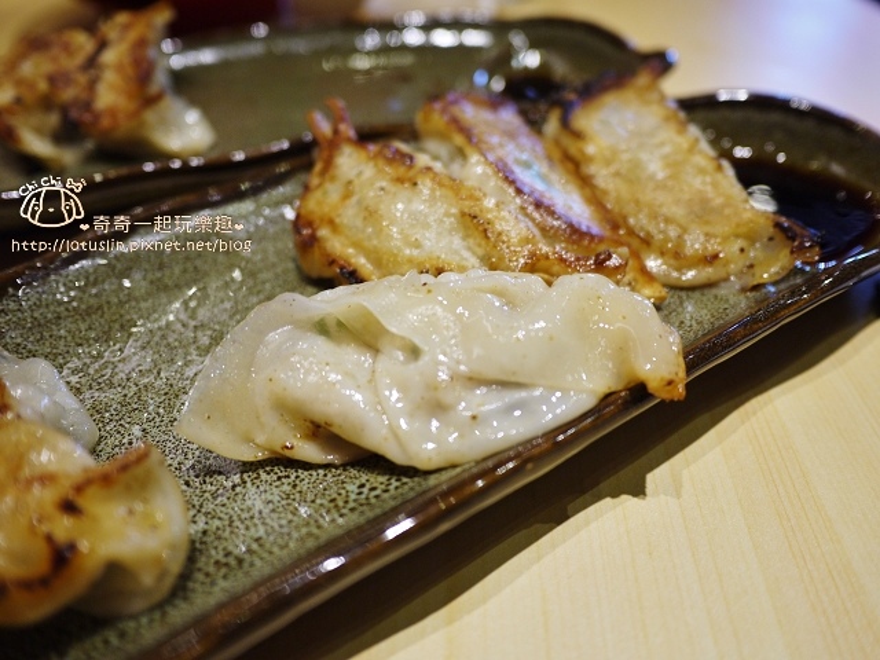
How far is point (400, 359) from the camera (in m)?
0.12
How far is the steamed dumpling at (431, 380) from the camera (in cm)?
13.6
